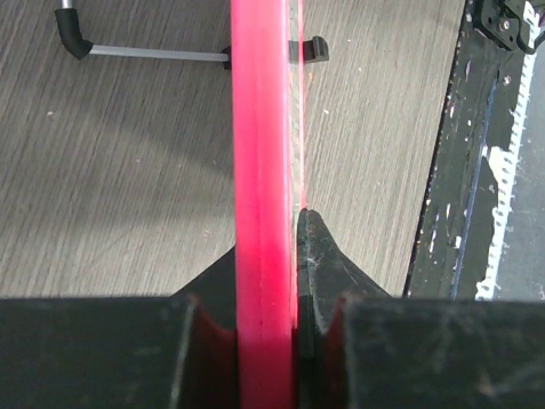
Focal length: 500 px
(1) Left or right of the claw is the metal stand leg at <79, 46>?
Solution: Left
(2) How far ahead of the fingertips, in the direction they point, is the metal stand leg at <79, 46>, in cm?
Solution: 13 cm
